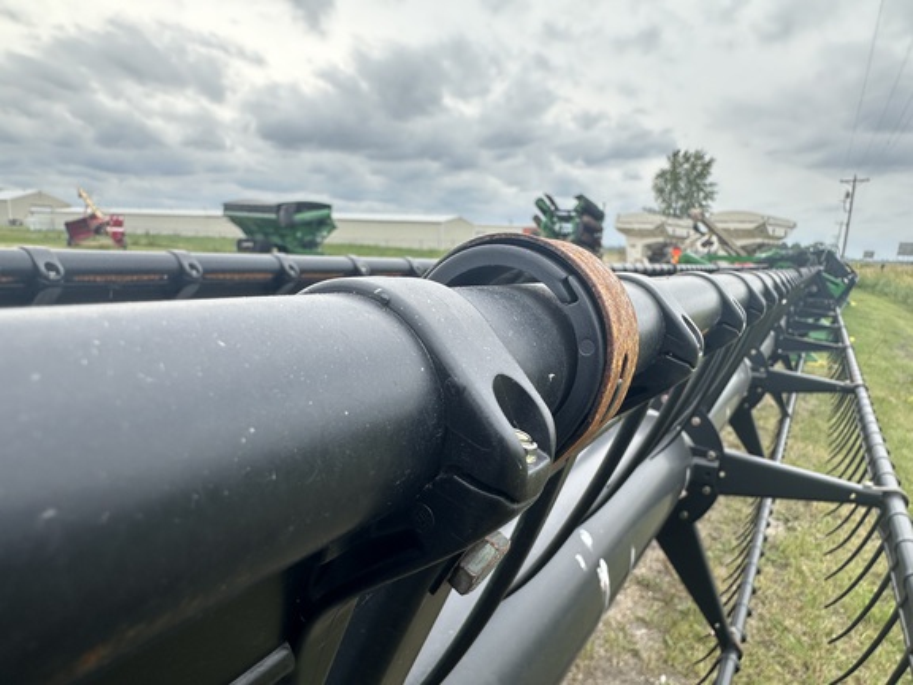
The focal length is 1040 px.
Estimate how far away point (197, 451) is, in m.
0.48
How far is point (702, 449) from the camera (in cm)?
158.5
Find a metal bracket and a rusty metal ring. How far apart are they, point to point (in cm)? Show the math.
Metal bracket: at (790, 482), depth ≈ 154.2 cm
Rusty metal ring: at (595, 294), depth ≈ 63.4 cm
Difference in the image plane ≈ 47.6 cm
Depth difference = 154.2 − 63.4 = 90.8 cm
Straight-line distance = √(difference in the image plane² + depth difference²) = √(47.6² + 90.8²) = 102.5 cm
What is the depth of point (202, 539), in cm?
47.8
